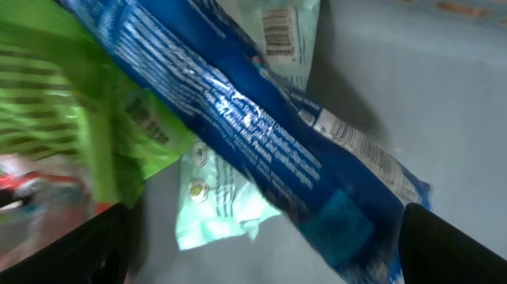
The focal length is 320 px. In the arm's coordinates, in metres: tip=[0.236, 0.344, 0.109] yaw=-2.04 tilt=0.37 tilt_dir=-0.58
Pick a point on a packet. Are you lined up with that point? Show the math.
Packet: at (329, 178)
Going straight down, the gripper lands at: (254, 155)
Error right in the image ≈ 0.020 m
Error up in the image ≈ 0.015 m, ignoring height (the point only appears below the landing spot because of the viewpoint)
Image right, in the arm's axes = (cos(yaw), sin(yaw)) = (cos(-2.04), sin(-2.04)) = (-0.452, -0.892)
Image up, in the arm's axes = (-sin(yaw), cos(yaw)) = (0.892, -0.452)
Move = error right × image right + error up × image up = 0.020 × (-0.452, -0.892) + 0.015 × (0.892, -0.452) = (0.004, -0.025) m
New position = tip + move = (0.236, 0.344) + (0.004, -0.025) = (0.240, 0.319) m
Length of the move = √(0.004² + (-0.025)²) = 0.025 m
Lined up (within 0.02 m)? 0.025 ≥ 0.02, so no
